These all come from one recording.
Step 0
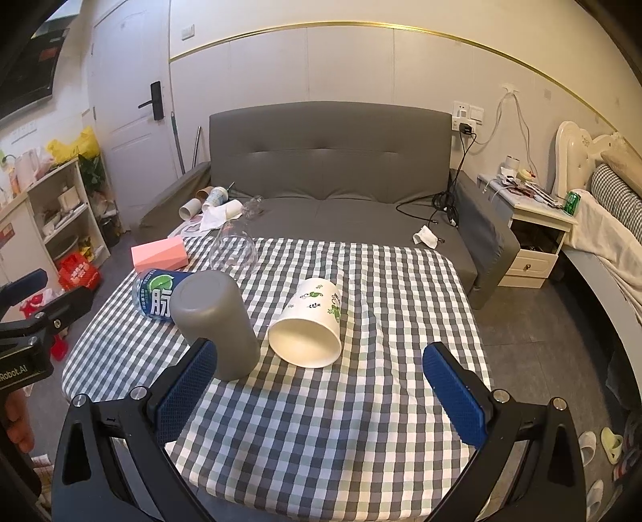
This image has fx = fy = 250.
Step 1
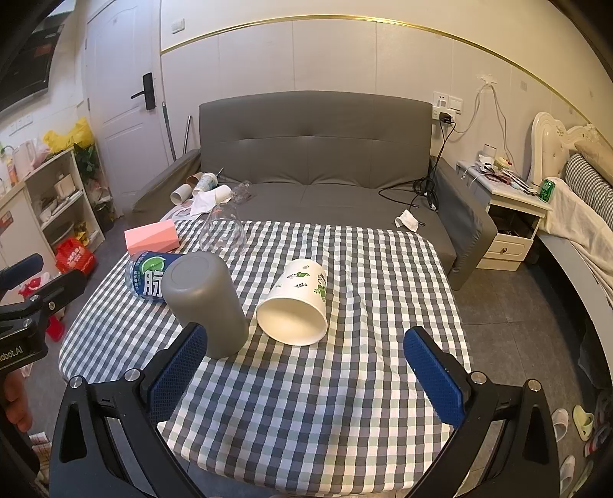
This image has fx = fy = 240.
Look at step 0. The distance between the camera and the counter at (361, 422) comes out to 0.197 m.
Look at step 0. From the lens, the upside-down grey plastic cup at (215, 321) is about 0.184 m away.
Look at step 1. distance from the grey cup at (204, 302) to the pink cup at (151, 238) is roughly 0.247 m
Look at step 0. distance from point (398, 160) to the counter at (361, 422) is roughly 1.028 m
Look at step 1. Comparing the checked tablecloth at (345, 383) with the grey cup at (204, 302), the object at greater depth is the checked tablecloth.
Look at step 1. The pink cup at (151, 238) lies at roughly 0.339 m from the camera.
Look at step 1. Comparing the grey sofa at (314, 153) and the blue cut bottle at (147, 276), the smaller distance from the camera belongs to the blue cut bottle.
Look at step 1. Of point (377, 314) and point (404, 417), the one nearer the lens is point (404, 417).
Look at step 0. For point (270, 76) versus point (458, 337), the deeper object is point (270, 76).
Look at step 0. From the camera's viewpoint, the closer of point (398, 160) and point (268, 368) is point (268, 368).
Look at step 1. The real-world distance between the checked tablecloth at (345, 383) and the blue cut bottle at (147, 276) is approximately 0.263 m.
